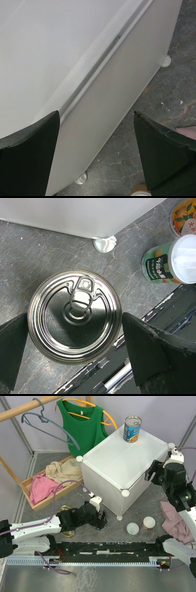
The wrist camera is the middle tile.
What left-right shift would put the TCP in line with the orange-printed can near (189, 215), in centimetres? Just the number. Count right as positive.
18.3
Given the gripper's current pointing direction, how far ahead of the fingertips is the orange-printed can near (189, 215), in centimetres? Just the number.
17.9
